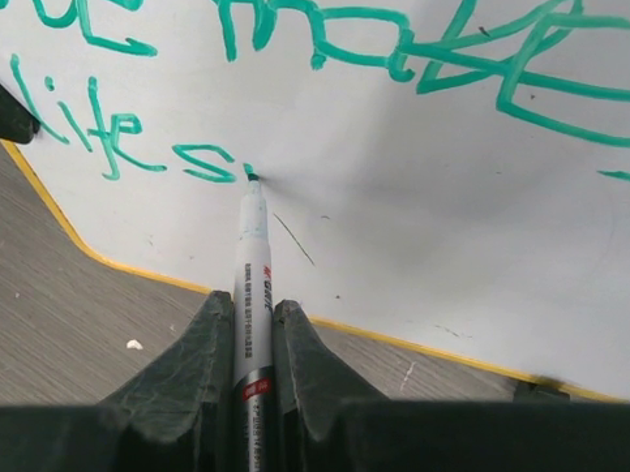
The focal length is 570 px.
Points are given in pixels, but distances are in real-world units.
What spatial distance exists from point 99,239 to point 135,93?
0.385 feet

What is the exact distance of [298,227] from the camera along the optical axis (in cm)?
20.5

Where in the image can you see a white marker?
(252,275)

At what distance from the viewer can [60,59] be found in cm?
16.4

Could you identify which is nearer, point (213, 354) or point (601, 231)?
point (213, 354)

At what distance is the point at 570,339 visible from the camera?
21.6cm

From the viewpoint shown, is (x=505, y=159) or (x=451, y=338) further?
(x=451, y=338)

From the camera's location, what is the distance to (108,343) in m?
0.320

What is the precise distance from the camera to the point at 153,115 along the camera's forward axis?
173mm

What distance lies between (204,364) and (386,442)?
0.218ft

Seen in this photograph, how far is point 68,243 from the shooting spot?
0.317 metres

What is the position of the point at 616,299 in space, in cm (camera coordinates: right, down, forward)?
(9.5, 2.0, 18.7)

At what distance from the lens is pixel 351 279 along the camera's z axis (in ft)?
0.746

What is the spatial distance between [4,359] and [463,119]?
31.9 cm

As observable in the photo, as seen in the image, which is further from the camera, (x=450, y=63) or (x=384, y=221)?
(x=384, y=221)

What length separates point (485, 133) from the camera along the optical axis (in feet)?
0.471

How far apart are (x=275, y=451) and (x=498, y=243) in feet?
0.355

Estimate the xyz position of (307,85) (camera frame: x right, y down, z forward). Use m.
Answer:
(-0.002, -0.039, 0.146)
